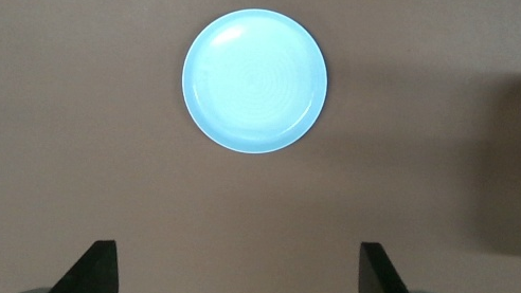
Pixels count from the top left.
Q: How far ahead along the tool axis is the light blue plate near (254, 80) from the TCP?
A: 382 mm from the fingertips.
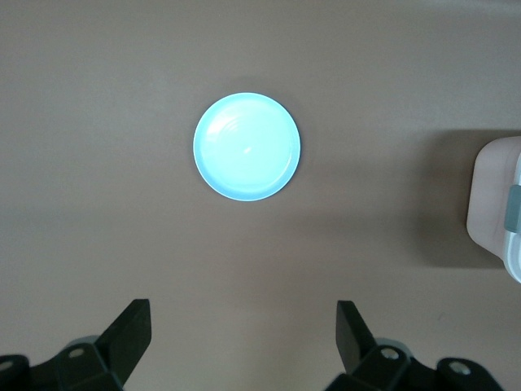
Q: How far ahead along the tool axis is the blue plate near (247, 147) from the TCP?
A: 407 mm from the fingertips.
